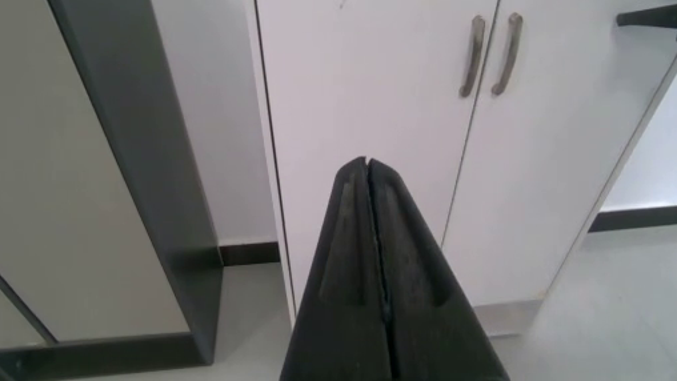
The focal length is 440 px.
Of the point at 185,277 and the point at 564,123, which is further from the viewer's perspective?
the point at 185,277

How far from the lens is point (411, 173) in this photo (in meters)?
0.62

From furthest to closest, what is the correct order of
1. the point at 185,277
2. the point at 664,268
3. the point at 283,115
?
the point at 664,268, the point at 185,277, the point at 283,115

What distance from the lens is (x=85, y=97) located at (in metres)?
0.49

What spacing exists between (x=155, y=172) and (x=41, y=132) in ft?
0.59

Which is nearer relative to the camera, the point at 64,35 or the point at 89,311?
the point at 64,35

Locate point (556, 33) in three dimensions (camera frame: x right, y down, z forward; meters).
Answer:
(0.253, -0.182, 0.513)

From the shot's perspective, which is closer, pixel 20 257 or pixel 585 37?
pixel 585 37

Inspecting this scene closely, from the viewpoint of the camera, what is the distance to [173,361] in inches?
35.87

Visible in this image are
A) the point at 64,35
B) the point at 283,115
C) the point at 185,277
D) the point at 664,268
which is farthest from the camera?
the point at 664,268

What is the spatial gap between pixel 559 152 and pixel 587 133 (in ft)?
0.14

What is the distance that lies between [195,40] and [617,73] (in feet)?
2.13

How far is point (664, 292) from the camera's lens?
1.09m

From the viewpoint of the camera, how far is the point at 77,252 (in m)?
0.65

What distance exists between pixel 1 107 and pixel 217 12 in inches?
14.52

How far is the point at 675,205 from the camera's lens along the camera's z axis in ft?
4.04

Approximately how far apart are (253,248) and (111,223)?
0.50m

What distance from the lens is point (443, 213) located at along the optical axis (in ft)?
2.27

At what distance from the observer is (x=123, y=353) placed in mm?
901

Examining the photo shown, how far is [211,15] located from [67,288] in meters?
0.51

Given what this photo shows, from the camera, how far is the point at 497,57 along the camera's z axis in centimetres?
52.7

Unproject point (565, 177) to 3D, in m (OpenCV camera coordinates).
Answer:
(0.349, -0.020, 0.679)

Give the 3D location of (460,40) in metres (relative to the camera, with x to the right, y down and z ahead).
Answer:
(0.138, -0.171, 0.501)
